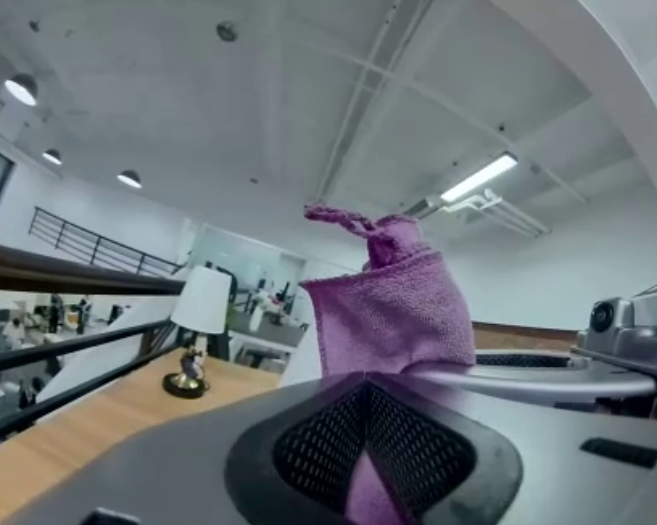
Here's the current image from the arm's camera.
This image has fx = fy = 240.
[request] Work out how far the spot at (x=305, y=243) is from the camera's viewpoint.
Options: 6.42 metres | 3.64 metres
[reply] 6.42 metres
[request] Work out how far the spot at (x=530, y=121) is from the camera's viewpoint.
Options: 1.86 metres | 0.91 metres | 0.22 metres | 0.45 metres
[reply] 1.86 metres
[request] Work out how far the spot at (x=551, y=279) is from the camera's viewpoint.
Options: 4.92 metres | 2.53 metres | 1.30 metres
[reply] 2.53 metres
[request] Work out how far the spot at (x=456, y=65) is from the camera's viewpoint.
Options: 1.73 metres | 0.83 metres | 0.39 metres
[reply] 1.73 metres
[request] Work out how far the spot at (x=551, y=186) is from the camera's viewpoint.
Options: 1.22 metres | 2.35 metres | 4.51 metres | 0.64 metres
[reply] 2.35 metres
[request] Work out how far the spot at (x=528, y=327) is from the camera's viewpoint.
Options: 2.74 metres | 1.77 metres
[reply] 2.74 metres
[request] Depth estimate for the spot at (x=414, y=145), please.
Options: 0.75 metres | 1.53 metres | 6.29 metres | 3.10 metres
[reply] 3.10 metres
